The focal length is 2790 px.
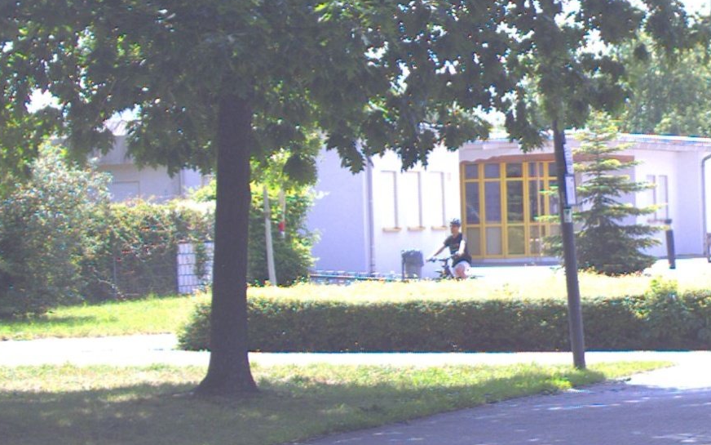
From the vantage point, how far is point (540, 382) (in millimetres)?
27142

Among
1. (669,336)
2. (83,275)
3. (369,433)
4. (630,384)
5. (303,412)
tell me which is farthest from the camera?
(83,275)

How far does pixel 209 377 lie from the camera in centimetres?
2872

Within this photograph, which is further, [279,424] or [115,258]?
[115,258]

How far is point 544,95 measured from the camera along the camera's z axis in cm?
2810

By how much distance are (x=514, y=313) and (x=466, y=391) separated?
7.63m

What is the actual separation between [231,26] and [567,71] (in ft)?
22.5

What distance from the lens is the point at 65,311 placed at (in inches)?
1679

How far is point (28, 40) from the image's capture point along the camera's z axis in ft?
86.9

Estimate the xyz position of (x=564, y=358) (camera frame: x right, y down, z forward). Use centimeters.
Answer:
(229, 147, 3052)

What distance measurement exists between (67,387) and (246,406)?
3.16 meters

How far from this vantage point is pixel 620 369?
93.5 ft

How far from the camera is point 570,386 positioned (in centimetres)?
2663

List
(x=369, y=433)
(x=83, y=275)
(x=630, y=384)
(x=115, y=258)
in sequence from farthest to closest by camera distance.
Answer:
(x=115, y=258) → (x=83, y=275) → (x=630, y=384) → (x=369, y=433)

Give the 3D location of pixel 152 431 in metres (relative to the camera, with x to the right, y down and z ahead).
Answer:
(-1.63, 1.68, 22.60)

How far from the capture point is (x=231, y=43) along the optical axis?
21015 millimetres

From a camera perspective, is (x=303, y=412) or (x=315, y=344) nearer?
(x=303, y=412)

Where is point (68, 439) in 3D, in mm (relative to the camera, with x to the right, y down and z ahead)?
(-2228, 1670, 21723)

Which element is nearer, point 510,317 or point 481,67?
point 481,67

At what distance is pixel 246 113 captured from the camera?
85.0 feet

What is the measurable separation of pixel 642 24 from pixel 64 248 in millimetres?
18090

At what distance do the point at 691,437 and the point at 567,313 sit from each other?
41.4 ft

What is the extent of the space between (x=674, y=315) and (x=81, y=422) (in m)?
11.8
